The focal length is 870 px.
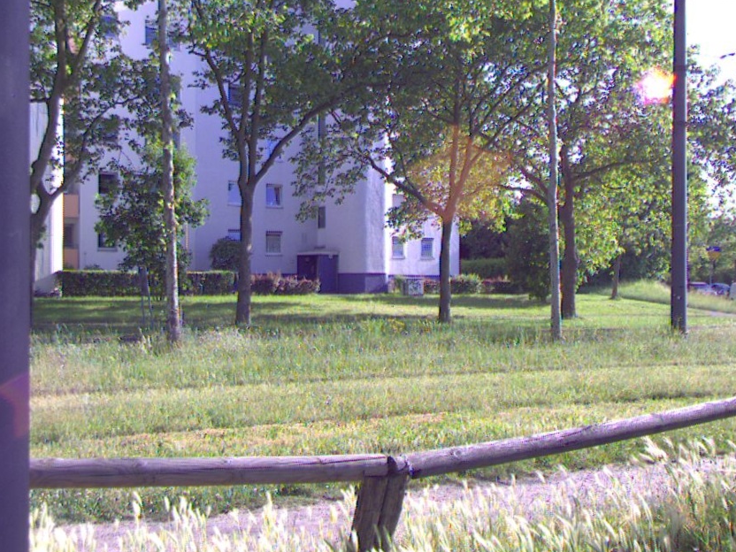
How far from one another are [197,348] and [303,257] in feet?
138

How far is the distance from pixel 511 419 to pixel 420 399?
6.96 ft

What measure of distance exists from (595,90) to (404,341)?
19.2 m

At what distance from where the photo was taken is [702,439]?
7.75m

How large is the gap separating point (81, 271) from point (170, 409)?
33722mm

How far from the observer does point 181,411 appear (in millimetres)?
8252

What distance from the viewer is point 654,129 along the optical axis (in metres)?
29.8

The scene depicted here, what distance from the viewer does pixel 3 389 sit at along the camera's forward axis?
953cm

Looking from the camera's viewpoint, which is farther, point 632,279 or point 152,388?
point 632,279

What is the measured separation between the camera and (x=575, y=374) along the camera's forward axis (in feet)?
37.6

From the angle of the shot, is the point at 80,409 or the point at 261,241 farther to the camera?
the point at 261,241

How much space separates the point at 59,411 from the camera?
7.78 meters

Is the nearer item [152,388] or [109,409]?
[109,409]

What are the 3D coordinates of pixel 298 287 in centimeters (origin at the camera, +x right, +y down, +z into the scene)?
(-390, 61, 4791)

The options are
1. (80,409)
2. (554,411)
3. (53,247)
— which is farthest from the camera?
(53,247)

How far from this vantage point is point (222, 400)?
9046mm

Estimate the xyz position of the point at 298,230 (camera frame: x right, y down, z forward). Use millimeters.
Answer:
(-4360, -2729, 54008)

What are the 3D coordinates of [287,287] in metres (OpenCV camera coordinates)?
(-4.45, 0.59, 47.52)

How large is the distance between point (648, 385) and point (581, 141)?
25533mm

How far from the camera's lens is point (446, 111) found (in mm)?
35418

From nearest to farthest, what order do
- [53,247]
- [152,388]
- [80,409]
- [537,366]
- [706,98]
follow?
[80,409], [152,388], [537,366], [706,98], [53,247]

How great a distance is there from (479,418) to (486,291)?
4096 centimetres

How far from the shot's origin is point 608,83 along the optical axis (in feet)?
92.4
